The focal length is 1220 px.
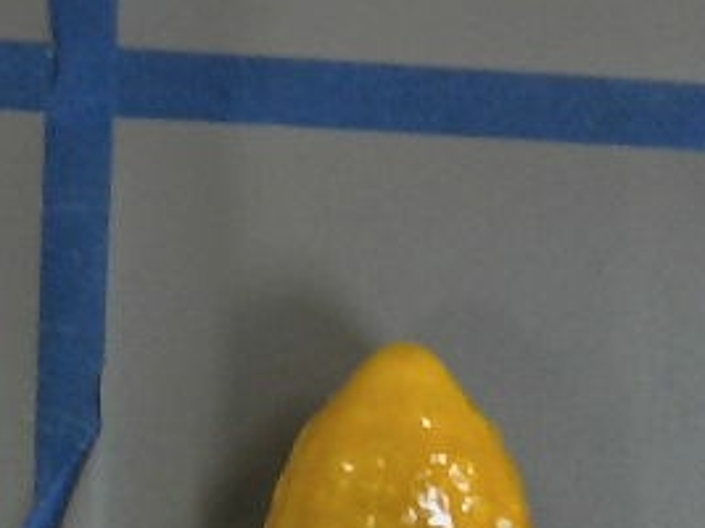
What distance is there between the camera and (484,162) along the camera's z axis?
0.187 metres

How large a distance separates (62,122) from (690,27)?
0.094m

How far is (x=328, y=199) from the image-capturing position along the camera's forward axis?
0.184m

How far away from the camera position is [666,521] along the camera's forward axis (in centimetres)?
19.6

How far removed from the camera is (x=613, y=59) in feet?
0.620

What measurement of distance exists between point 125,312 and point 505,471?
0.060 m

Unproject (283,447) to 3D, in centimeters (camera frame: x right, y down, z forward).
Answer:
(-1.0, 2.8, 18.6)

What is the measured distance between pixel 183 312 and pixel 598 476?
0.070m

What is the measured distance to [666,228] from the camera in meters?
0.192

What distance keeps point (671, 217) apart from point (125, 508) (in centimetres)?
9.4

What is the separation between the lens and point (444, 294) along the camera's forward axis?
188 millimetres

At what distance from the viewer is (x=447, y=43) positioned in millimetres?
185

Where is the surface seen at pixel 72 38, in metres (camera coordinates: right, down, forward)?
(-0.041, -0.033, 0.177)

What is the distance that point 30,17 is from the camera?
17.6 centimetres

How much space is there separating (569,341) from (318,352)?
0.127ft

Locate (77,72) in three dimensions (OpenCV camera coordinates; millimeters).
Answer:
(-40, -28, 177)

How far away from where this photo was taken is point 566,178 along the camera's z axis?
0.189 meters

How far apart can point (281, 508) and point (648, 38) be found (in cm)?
8.8
